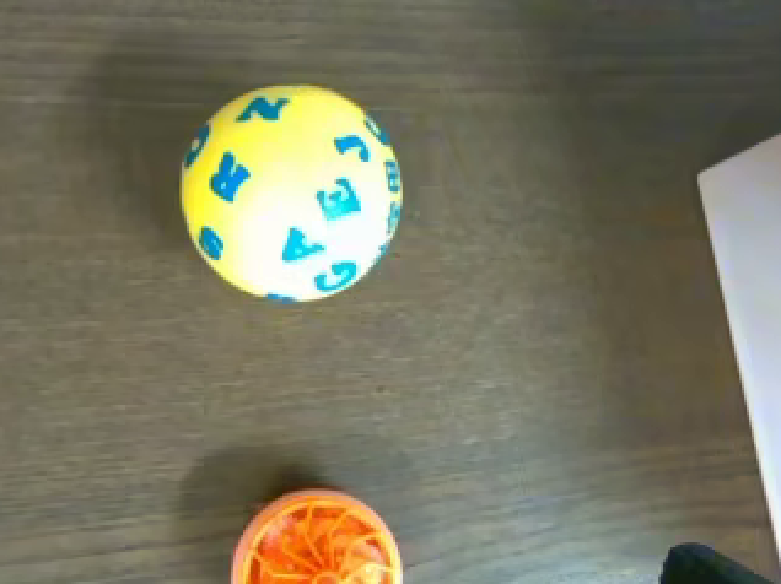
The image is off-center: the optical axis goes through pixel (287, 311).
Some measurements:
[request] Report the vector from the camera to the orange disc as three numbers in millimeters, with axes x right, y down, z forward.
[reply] (9, 75, 237)
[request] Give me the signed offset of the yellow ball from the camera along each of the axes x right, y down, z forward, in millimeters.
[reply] (1, -41, 216)
